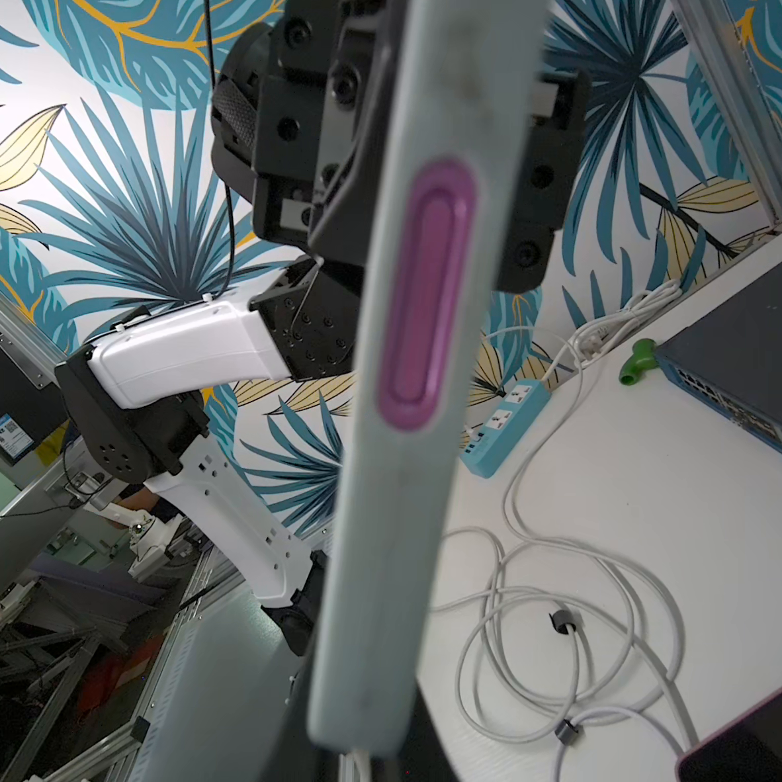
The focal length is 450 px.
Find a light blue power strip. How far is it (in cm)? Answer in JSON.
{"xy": [503, 430], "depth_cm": 64.5}
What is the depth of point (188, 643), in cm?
88.8
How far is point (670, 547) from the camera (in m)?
0.40
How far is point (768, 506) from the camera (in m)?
0.37
